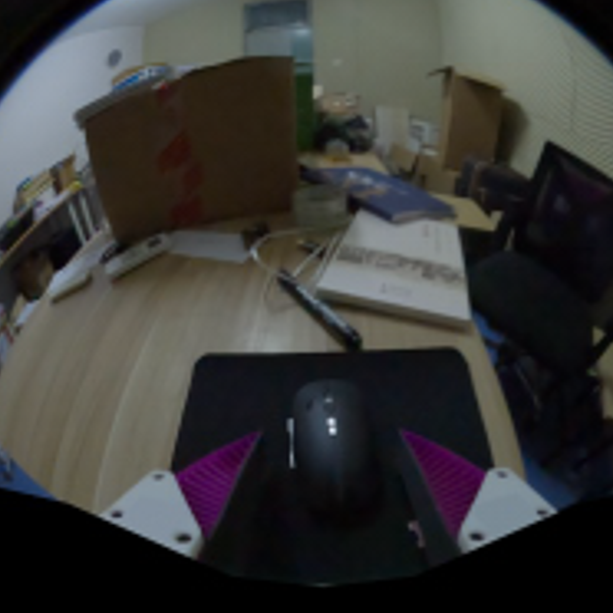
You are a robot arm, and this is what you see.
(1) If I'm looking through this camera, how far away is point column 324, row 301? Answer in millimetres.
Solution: 322 millimeters.
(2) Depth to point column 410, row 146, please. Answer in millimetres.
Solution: 2268 millimeters.
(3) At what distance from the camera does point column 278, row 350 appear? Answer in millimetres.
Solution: 277 millimeters.
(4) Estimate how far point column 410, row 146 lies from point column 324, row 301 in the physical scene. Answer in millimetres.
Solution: 2628 millimeters.
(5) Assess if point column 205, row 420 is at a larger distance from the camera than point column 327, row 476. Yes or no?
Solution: Yes.
